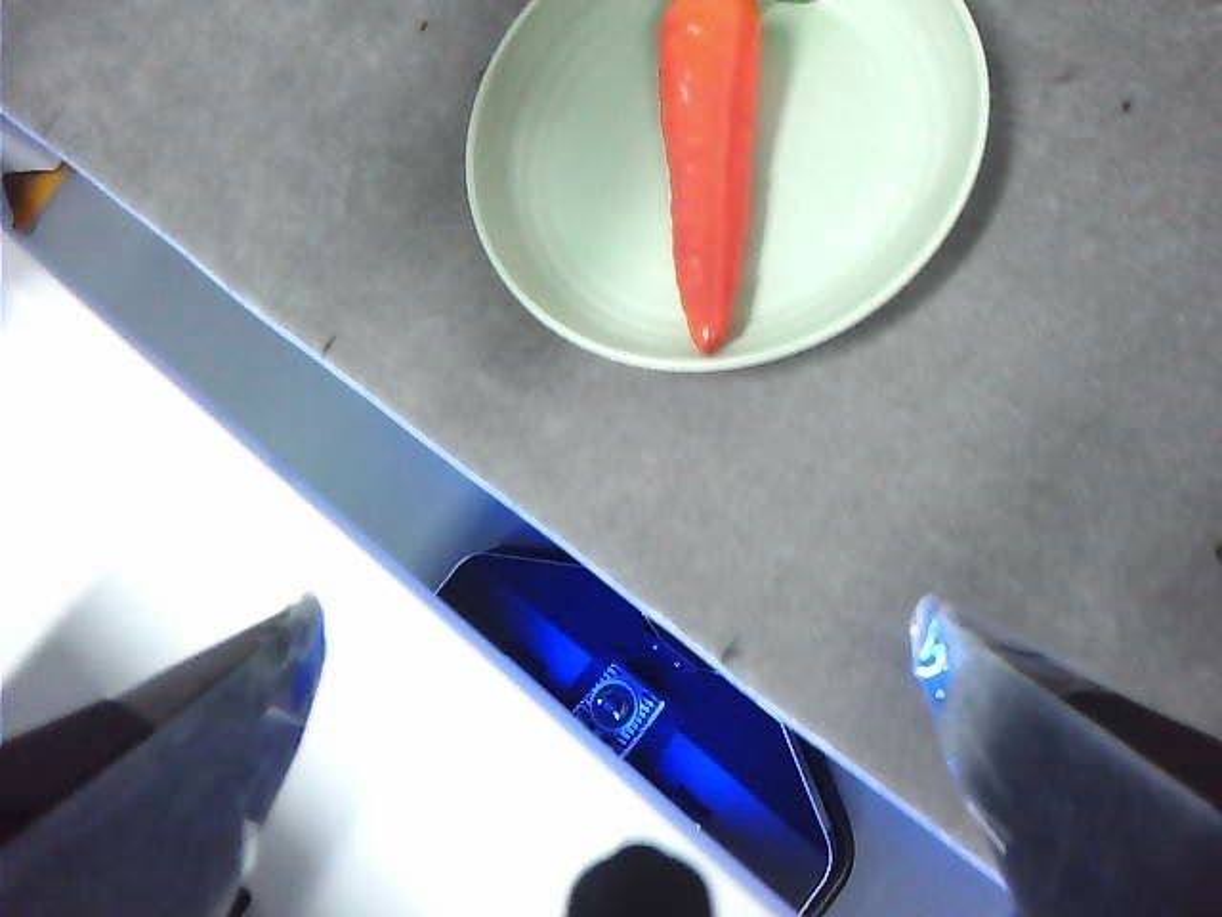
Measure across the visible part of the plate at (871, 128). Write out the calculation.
Real span ≈ 19.3 cm
Edge pixels: (468, 185), (970, 185)
Apparent span = 970 − 468 = 502 px
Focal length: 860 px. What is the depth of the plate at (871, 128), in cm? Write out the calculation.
Distance = focal length × real span ÷ apparent span = 860 × 19.3 ÷ 502 = 33.1 cm
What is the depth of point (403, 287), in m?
0.38
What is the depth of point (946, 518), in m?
0.30
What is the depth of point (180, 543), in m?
0.38
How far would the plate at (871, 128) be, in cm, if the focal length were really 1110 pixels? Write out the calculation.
Distance = focal length × real span ÷ apparent span = 1110 × 19.3 ÷ 502 = 42.7 cm
